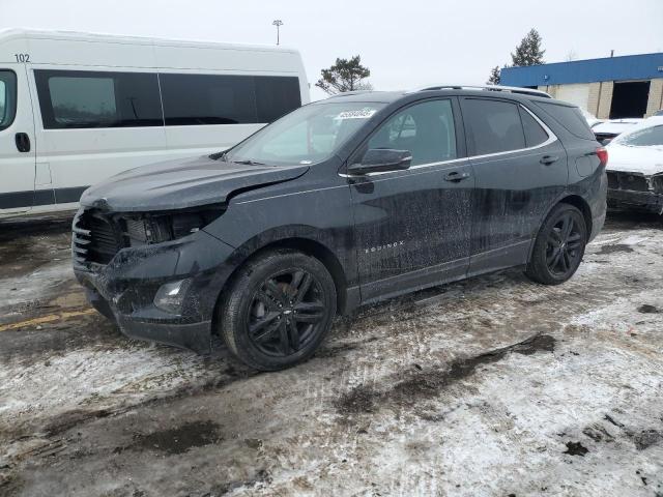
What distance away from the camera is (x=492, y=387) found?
3.13 m

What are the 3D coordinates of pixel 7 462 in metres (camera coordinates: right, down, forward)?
(-1.51, 1.00, 2.48)

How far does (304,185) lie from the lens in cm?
329

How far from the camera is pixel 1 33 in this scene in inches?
251

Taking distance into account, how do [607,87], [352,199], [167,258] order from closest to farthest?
[167,258] < [352,199] < [607,87]

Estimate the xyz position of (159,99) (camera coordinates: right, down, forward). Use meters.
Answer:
(-2.42, -2.09, 7.48)

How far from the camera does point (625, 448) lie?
257 centimetres

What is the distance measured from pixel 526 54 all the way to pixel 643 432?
80007mm

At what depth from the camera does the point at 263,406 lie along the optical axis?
296cm

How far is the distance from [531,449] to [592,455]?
274mm

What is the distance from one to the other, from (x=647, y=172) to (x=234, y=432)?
709cm

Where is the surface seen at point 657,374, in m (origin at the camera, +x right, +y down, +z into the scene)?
(2.01, 0.78, 3.29)

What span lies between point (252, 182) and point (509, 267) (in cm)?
246

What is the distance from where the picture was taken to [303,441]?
2.63m

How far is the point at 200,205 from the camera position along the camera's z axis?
295cm

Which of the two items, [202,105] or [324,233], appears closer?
[324,233]

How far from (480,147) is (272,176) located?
179 centimetres

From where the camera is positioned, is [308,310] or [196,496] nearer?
[196,496]

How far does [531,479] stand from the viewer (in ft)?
7.74

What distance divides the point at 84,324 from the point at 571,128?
4510 millimetres

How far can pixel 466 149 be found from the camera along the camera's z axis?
4.05m

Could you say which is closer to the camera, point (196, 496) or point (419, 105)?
point (196, 496)

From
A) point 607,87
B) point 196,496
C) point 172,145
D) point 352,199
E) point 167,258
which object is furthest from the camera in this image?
point 607,87
